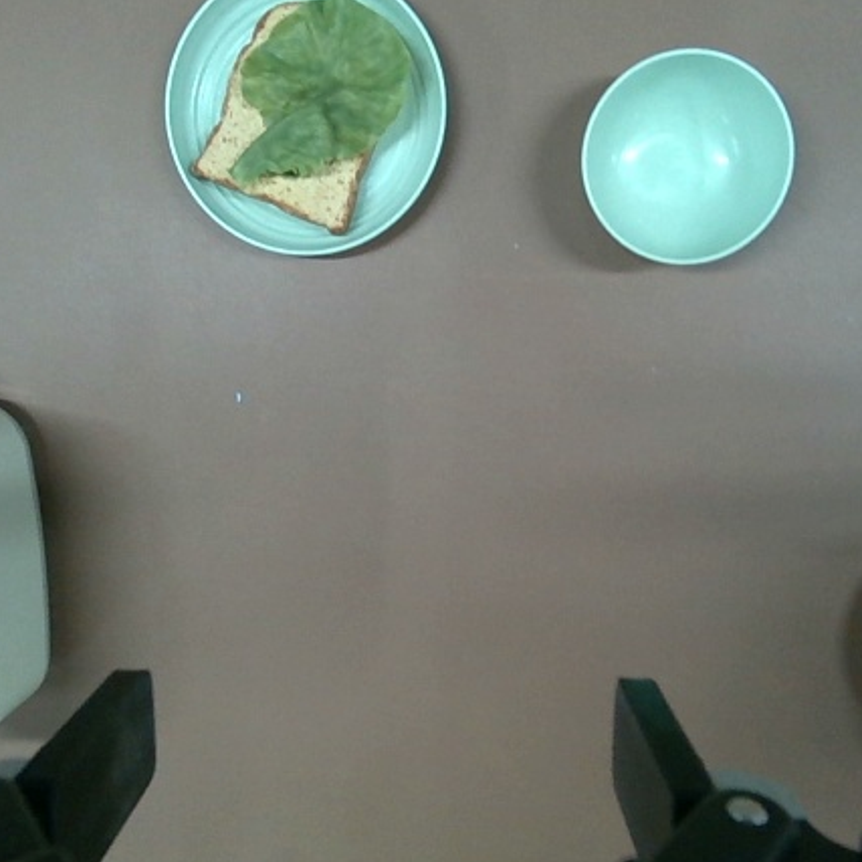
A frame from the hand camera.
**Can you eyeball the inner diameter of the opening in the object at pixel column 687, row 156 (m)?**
0.125

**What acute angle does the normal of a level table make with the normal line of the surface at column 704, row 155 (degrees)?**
13

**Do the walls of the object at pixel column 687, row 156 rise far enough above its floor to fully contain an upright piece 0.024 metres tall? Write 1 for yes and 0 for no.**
1

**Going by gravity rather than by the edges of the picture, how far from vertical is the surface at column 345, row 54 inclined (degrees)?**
88

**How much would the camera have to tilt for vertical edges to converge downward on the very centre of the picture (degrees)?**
10

